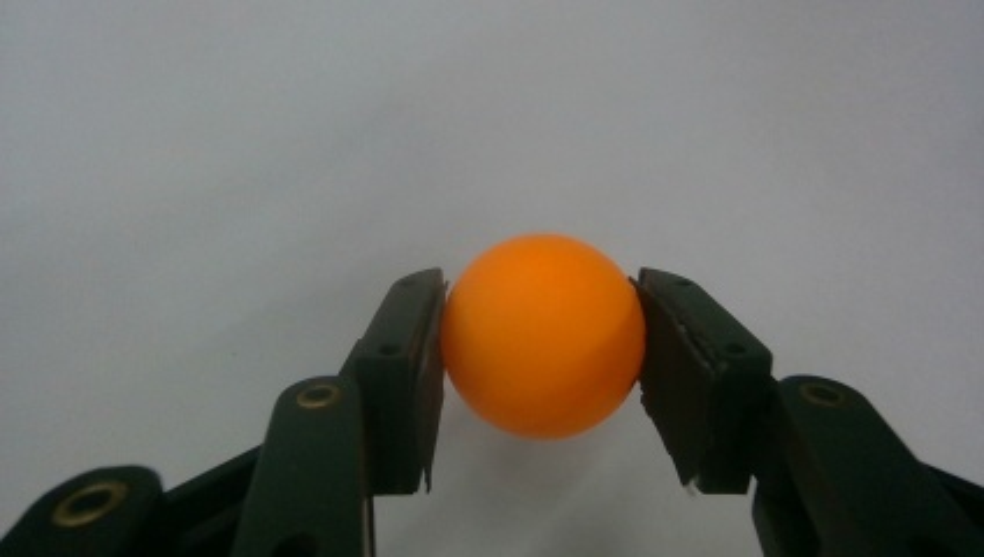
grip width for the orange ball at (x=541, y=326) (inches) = 1.4
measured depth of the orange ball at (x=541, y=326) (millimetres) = 76
